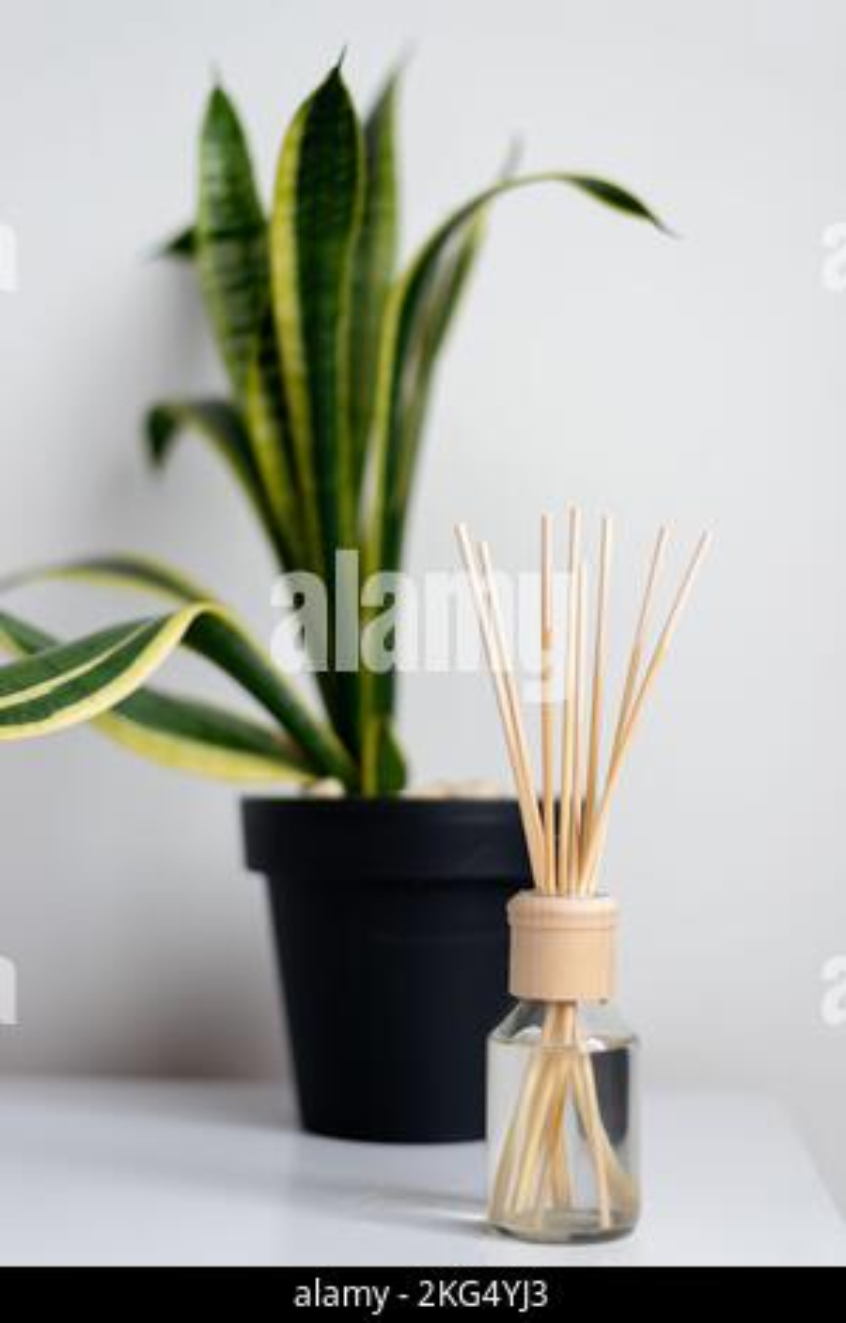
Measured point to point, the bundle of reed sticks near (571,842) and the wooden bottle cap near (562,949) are 3.8 cm apart.
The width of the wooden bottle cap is 4.1 cm.
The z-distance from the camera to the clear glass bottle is 87.3 cm.
